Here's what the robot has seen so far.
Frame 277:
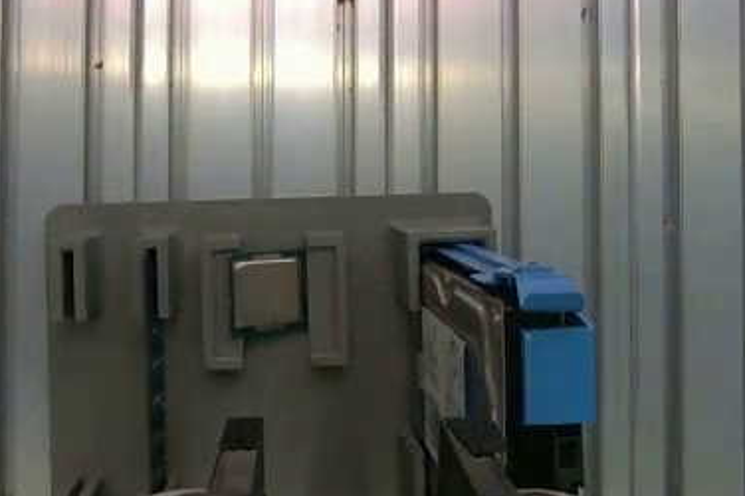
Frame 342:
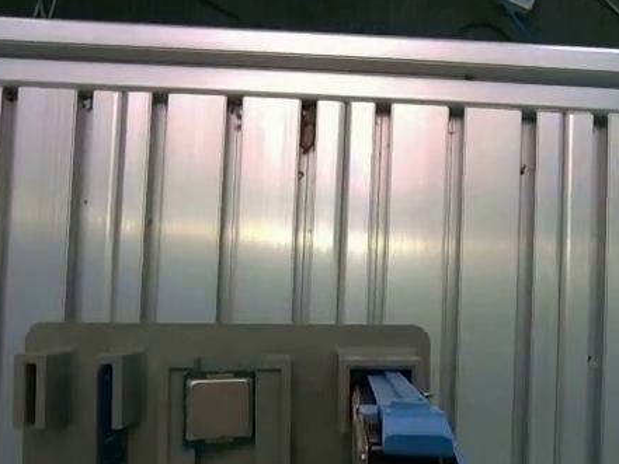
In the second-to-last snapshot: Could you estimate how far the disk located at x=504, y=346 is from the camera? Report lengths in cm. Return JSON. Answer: {"answer_cm": 21.9}
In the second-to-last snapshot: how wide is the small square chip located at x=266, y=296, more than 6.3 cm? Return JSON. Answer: {"answer": false}
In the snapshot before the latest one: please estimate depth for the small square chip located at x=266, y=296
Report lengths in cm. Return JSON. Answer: {"answer_cm": 35.5}
